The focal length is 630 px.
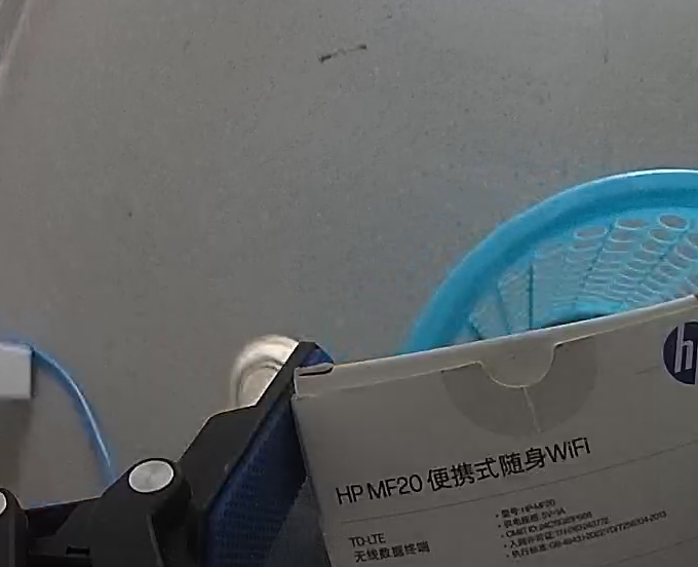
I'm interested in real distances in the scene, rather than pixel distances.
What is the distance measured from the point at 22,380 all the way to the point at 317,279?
0.33 meters

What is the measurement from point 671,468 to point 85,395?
586 millimetres

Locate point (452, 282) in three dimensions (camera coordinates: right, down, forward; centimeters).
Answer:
(4.6, 0.0, 28.1)

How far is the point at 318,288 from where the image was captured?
0.55m

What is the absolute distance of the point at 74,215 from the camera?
0.61 m

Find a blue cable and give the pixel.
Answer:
(80, 400)

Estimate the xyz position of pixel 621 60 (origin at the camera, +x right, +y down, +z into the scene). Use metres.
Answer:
(0.250, -0.209, 0.524)

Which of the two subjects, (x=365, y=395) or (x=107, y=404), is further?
(x=107, y=404)

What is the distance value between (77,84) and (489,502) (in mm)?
683

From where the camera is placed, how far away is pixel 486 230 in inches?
20.64

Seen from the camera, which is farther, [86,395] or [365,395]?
[86,395]

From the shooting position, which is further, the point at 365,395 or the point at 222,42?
the point at 222,42

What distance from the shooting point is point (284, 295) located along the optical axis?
551 mm

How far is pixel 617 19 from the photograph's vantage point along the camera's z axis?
53.1 cm

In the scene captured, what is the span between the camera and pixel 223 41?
608 millimetres

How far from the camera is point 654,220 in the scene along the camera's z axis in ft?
0.96

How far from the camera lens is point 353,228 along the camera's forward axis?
0.55 metres

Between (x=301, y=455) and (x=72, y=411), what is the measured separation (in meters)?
0.55

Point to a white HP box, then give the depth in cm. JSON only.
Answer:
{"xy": [560, 531], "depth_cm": 8.7}
